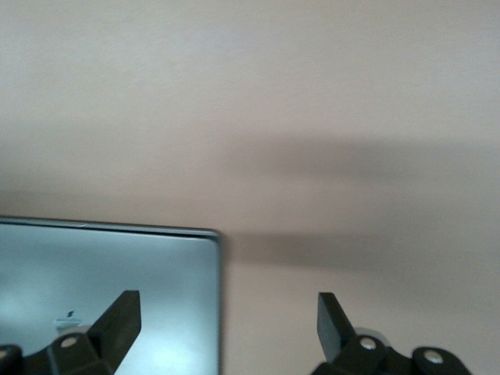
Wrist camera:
Operator: need to line the fingers up with the laptop located at [65, 269], which way, left or right? Answer in a sentence.
Robot: For the laptop located at [65, 269], it's left.
Operator: How far must you still advance to be level with the laptop located at [65, 269]? A rough figure will do. Tell me briefly.
Robot: Approximately 12 cm.
